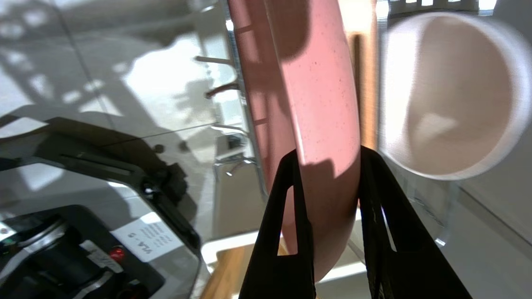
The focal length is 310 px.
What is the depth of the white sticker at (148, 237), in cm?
64.0
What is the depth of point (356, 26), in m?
0.184
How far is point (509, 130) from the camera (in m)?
0.192
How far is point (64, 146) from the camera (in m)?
0.605
